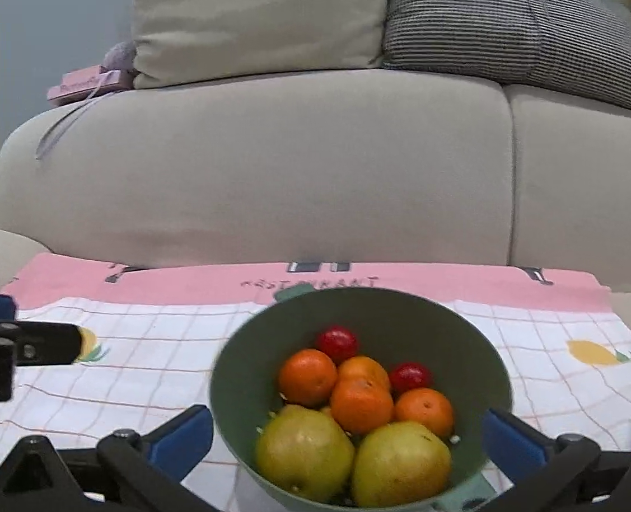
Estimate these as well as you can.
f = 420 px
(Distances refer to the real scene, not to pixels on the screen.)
distance between the spot at 531,448 and the spot at 447,311:
22.7 centimetres
the spot at 614,172 distance from lens:
51.6 centimetres
nearest pick (the spot at 461,388, the spot at 47,339):
the spot at 47,339
true distance the spot at 47,339 to the spot at 1,430:
28.3 centimetres
the spot at 357,128 vs the spot at 1,430 depth delta:
26.3 centimetres
the spot at 531,448 camera depth:
9.1 centimetres
the spot at 447,311 distance from viewpoint:
31.3 centimetres
